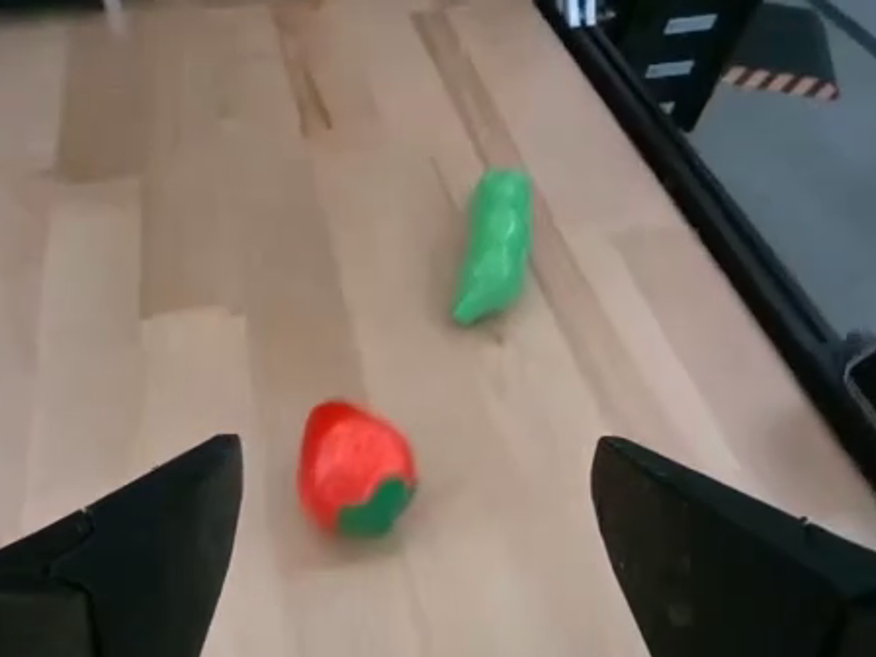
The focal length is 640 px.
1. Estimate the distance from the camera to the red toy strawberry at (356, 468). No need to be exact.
As far as I can tell, the red toy strawberry at (356, 468) is 209 millimetres from the camera.
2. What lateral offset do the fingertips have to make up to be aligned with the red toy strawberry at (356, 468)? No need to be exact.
To line the gripper up with the red toy strawberry at (356, 468), it needs to move 9 millimetres left.
